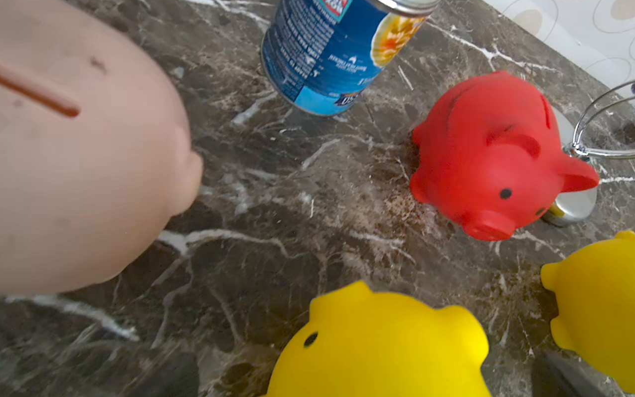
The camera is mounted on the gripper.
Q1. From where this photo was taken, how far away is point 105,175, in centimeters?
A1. 11

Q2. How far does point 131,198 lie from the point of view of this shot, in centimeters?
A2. 12

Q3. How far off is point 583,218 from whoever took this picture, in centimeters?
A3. 35

